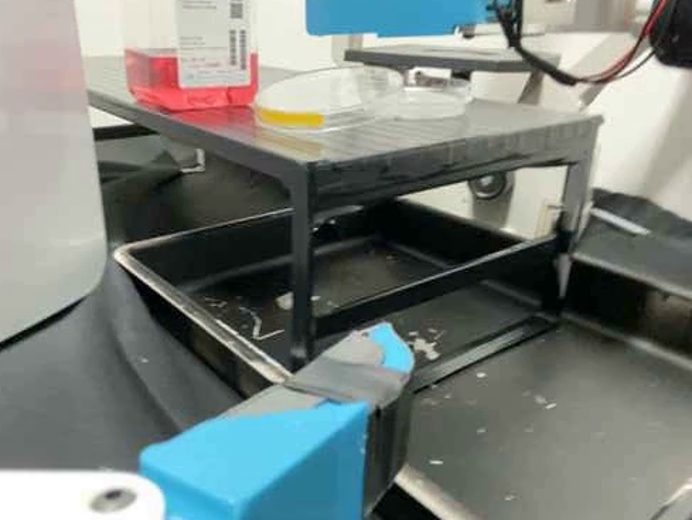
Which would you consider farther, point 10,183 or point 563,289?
point 563,289

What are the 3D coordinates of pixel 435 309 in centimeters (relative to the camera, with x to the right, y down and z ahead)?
(6.6, 3.7, 47.5)

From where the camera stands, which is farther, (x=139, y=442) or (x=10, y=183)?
(x=10, y=183)

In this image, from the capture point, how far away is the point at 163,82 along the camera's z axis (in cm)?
39.1

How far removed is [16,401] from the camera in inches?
13.49

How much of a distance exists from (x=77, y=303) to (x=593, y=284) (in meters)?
0.364

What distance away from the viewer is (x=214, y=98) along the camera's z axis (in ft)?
1.323

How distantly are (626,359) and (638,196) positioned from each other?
0.356m

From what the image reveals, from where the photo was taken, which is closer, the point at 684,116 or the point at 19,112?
the point at 19,112

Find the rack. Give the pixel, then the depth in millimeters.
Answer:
(449,148), 321 millimeters

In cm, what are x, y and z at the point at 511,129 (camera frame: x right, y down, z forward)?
(8.9, -7.0, 35.4)

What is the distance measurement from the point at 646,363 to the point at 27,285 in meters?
0.398

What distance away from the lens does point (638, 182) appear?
72.2cm

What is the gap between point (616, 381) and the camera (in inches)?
15.64

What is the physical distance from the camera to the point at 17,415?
331 millimetres

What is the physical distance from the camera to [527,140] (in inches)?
14.30

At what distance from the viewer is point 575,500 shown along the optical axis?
0.997 feet

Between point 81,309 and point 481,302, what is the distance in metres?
0.294

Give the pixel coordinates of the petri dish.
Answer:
(330, 97)
